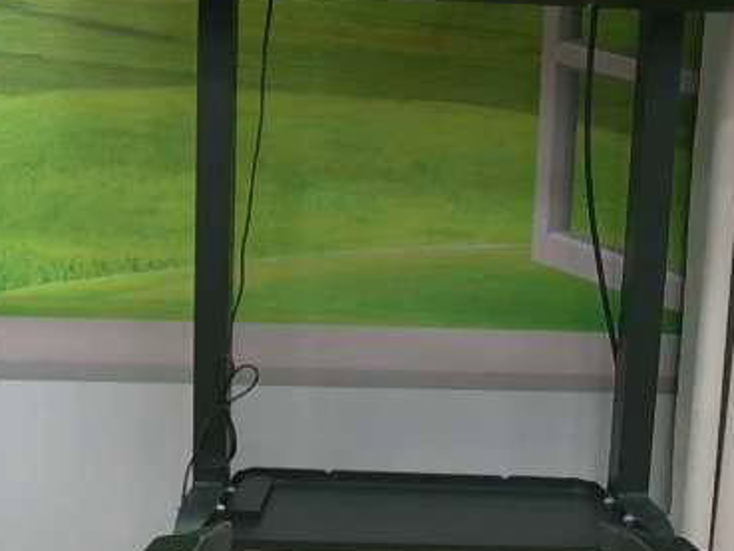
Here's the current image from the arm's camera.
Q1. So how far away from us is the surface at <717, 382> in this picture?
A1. approximately 94.3 centimetres

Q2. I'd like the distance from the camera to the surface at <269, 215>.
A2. approximately 104.0 centimetres

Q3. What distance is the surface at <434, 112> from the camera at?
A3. approximately 104.6 centimetres

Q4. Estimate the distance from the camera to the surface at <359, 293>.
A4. approximately 104.9 centimetres

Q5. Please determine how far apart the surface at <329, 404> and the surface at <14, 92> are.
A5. approximately 57.0 centimetres

